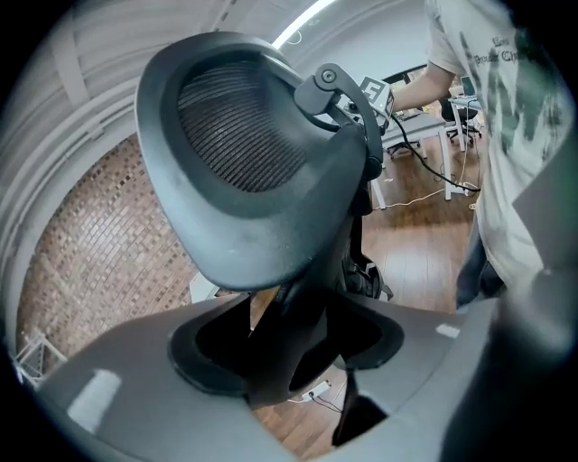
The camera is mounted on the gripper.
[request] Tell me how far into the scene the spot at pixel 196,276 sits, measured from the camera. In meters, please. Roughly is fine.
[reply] 1.20 meters
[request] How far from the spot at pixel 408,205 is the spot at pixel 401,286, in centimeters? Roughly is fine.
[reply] 91 centimeters
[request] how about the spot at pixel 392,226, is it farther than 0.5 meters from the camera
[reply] yes
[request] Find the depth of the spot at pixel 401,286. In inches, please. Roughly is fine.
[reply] 30 inches
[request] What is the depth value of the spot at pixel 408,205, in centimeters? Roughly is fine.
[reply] 116 centimeters
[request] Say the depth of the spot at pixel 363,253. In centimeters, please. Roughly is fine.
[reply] 118 centimeters
